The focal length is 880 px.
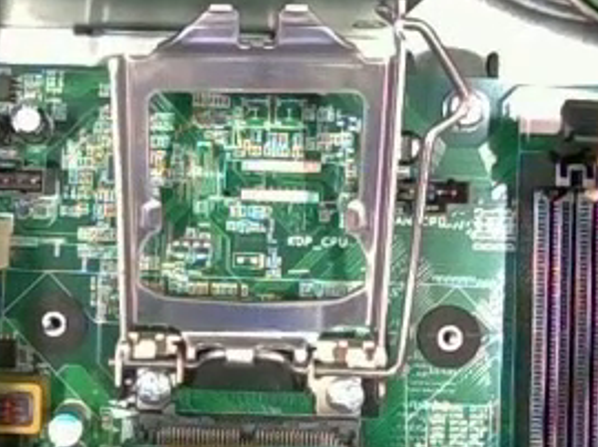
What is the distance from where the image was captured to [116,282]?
0.166 metres

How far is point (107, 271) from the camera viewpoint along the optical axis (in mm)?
166

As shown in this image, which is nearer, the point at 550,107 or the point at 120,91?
the point at 120,91

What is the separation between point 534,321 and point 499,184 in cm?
2.7

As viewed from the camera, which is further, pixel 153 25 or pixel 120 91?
pixel 153 25

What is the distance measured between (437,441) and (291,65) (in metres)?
0.079

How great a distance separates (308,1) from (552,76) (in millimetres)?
61

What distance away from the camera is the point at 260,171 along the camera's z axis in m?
0.169

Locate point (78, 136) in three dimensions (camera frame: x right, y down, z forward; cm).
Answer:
(-4.2, -1.7, 16.5)

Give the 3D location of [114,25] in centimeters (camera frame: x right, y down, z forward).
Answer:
(-3.7, -3.9, 16.8)

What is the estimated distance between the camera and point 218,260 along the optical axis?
0.168 m

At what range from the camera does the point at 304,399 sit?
0.557 feet

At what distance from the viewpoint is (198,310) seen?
16.2 cm

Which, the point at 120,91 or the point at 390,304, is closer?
the point at 120,91

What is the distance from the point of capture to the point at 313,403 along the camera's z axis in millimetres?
170

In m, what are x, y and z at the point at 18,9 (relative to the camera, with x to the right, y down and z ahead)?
(-0.051, -0.039, 0.154)

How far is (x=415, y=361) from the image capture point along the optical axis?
17.3cm

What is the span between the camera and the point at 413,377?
17.3 centimetres

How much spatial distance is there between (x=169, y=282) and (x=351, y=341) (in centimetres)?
3.6

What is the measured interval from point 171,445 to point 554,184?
84 millimetres

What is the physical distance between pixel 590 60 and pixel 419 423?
0.080 meters
